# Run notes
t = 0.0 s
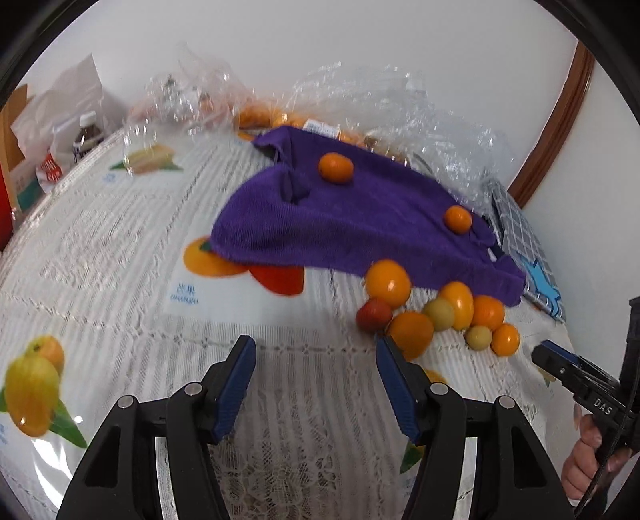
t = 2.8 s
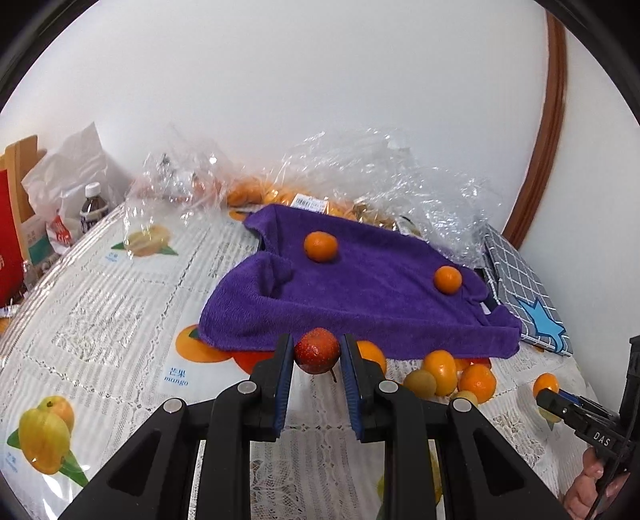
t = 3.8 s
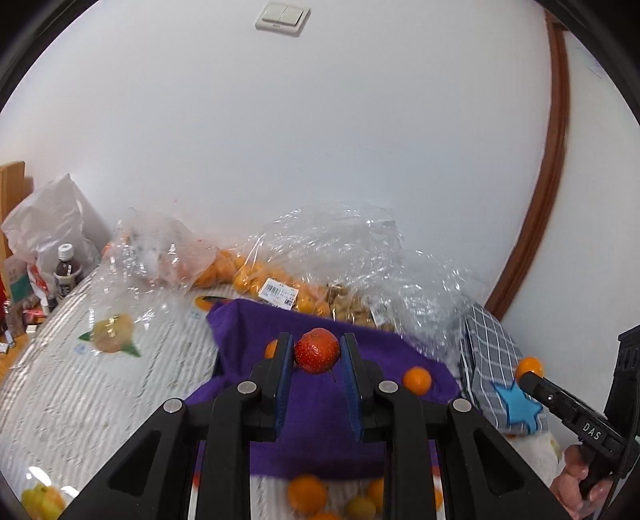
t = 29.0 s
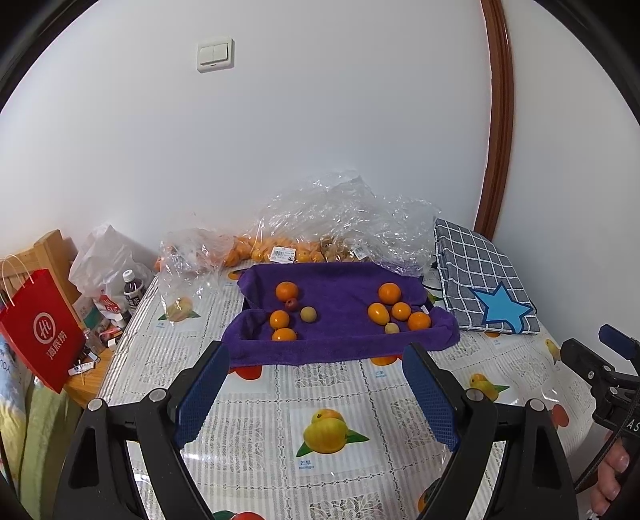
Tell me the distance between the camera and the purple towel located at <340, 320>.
419 mm, roughly.
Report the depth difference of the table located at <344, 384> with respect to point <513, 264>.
-260 mm, approximately.
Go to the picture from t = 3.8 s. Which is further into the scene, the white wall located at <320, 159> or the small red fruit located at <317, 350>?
I'd go with the white wall.
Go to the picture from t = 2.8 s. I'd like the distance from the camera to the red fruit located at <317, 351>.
108 mm.
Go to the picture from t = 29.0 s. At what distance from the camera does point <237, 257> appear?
It's roughly 561 mm from the lens.
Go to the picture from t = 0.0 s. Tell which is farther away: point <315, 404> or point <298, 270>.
Point <298, 270>.
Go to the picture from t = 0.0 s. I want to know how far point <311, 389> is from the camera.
About 121 mm from the camera.
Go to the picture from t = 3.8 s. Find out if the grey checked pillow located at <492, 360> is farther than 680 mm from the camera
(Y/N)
N
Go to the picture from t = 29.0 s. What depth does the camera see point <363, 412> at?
The camera is 283 mm from point <363, 412>.
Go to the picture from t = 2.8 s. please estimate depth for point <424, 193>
That's 416 mm.
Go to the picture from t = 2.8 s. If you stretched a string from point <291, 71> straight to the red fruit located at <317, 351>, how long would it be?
It comes to 506 mm.
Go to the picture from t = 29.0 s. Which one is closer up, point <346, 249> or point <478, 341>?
Closer: point <478, 341>
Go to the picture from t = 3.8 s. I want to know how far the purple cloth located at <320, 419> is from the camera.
About 233 mm.
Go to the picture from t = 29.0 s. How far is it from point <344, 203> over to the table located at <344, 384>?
~417 mm
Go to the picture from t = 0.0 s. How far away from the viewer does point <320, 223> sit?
Point <320, 223> sits about 160 mm away.
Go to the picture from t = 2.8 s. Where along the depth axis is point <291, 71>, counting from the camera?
Approximately 355 mm.
